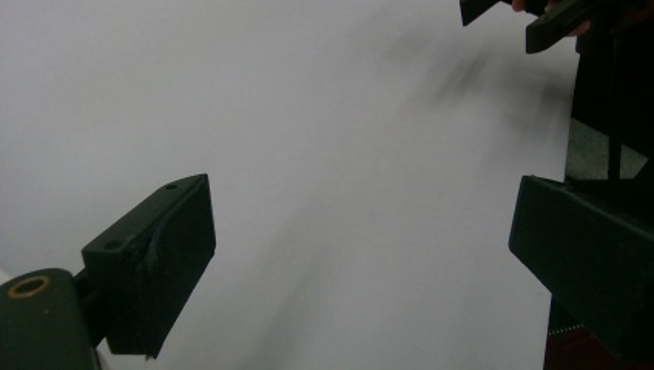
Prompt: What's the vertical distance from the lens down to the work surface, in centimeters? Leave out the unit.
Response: 17.4

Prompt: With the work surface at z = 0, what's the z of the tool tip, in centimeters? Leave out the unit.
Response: 8.5

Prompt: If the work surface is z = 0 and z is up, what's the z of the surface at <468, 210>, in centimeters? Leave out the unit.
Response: 0.0

